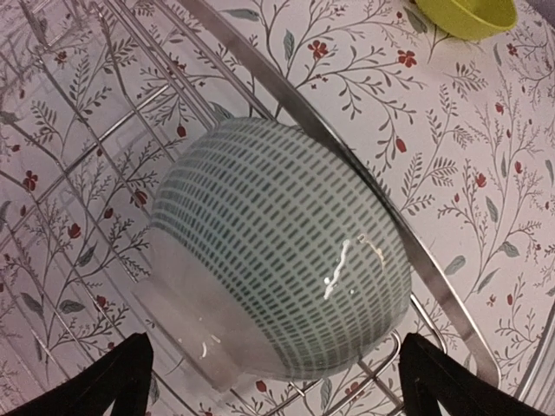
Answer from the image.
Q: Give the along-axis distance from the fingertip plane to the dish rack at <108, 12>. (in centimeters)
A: 18.2 centimeters
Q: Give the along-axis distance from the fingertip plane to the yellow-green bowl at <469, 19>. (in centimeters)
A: 15.0 centimeters
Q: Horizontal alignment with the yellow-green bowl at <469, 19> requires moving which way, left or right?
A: right
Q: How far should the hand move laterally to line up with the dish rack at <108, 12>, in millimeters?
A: 145 millimeters to the left
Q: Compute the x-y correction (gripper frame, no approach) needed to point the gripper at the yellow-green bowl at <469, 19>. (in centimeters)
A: 15.2 centimeters to the right, 14.7 centimeters up
